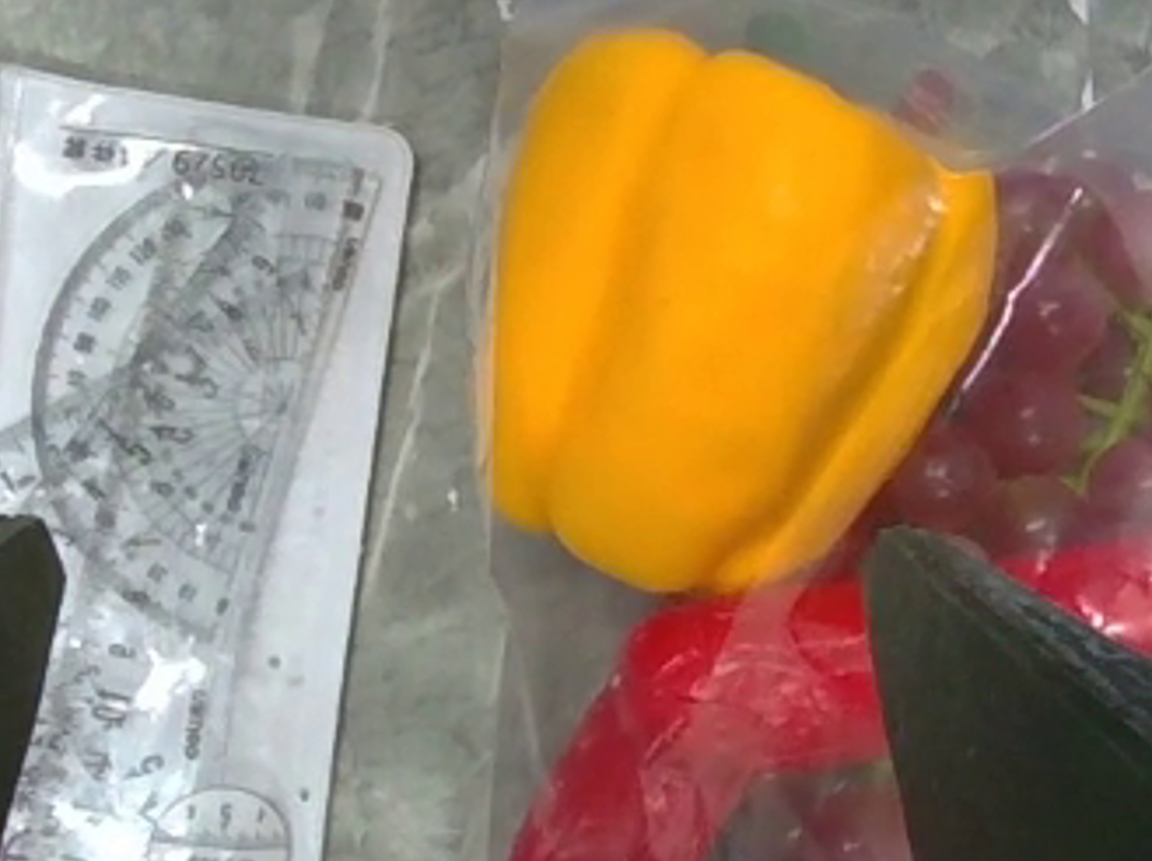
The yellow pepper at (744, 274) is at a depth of 21 centimetres.
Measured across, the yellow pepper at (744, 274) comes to 7 centimetres.
